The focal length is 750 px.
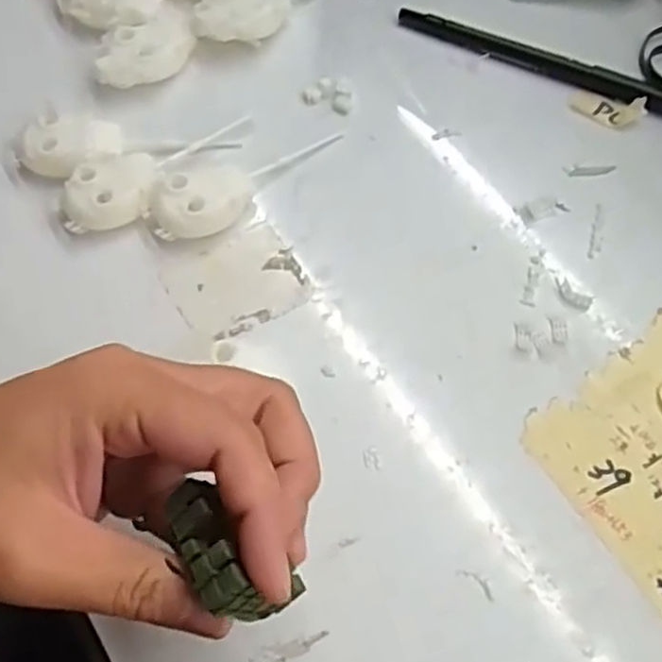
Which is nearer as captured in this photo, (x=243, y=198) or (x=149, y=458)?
(x=149, y=458)

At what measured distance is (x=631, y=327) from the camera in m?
0.316

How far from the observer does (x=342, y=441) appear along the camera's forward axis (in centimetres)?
29.1

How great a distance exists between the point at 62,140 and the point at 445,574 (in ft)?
0.795

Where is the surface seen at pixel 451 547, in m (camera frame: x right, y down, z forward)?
(0.044, 0.079, 0.275)

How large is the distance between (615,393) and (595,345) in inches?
0.86

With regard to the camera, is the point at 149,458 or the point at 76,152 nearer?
the point at 149,458

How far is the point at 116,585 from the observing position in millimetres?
193

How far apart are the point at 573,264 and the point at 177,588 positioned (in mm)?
220

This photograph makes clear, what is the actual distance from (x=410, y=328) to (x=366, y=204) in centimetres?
6.5

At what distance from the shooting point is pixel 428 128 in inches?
14.05

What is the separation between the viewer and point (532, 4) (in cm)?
40.3

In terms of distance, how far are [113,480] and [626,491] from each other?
0.188m

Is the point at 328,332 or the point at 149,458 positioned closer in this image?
the point at 149,458

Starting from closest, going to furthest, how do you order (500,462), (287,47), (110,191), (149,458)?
1. (149,458)
2. (500,462)
3. (110,191)
4. (287,47)

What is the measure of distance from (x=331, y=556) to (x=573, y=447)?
10.3 centimetres

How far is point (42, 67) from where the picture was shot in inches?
14.67

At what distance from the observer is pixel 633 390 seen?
0.305 metres

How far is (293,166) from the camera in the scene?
347mm

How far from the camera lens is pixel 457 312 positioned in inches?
12.51

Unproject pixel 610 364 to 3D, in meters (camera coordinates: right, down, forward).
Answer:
(0.115, 0.014, 0.309)

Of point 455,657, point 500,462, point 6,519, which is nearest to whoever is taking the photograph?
point 6,519

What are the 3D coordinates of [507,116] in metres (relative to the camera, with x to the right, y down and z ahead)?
(0.085, -0.103, 0.364)
